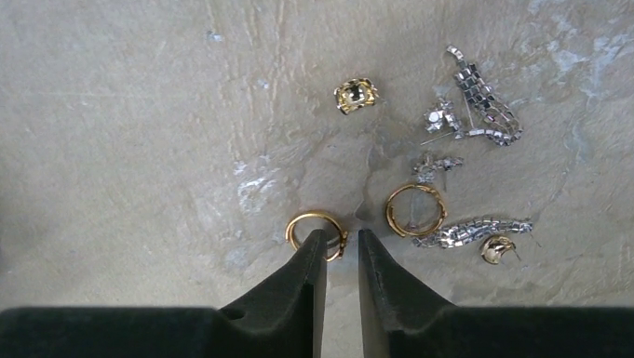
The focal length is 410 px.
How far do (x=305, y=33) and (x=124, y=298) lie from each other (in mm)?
131

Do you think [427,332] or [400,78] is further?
[400,78]

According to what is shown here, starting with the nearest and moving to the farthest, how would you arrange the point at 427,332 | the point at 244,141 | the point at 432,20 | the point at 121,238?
the point at 427,332 < the point at 432,20 < the point at 244,141 < the point at 121,238

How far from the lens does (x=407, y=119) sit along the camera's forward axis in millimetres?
130

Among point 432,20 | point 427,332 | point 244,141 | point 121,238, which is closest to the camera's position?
point 427,332

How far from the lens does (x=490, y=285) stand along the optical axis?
0.16 meters

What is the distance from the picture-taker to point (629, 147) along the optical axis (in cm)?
13.0

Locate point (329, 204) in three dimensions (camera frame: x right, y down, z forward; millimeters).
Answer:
(5, 9, 147)

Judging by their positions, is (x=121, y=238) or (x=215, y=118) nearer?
(x=215, y=118)

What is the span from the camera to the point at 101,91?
0.434 feet

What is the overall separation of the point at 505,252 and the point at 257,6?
0.12 metres

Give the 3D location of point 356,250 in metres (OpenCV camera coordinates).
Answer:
(0.015, 0.028, 0.156)

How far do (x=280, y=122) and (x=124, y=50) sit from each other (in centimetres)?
5.0

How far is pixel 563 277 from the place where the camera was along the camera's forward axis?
15.7cm

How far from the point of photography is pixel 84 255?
163 millimetres

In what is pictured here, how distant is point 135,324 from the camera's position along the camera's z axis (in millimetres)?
34

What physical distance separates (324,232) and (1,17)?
0.12m

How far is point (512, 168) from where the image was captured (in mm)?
136

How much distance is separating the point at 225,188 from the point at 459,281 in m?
0.10

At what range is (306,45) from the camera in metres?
0.12

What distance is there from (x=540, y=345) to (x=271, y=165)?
4.60 inches

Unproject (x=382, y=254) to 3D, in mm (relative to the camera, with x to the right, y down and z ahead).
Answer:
(19, 22, 114)

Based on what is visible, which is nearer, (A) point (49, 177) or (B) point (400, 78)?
(B) point (400, 78)
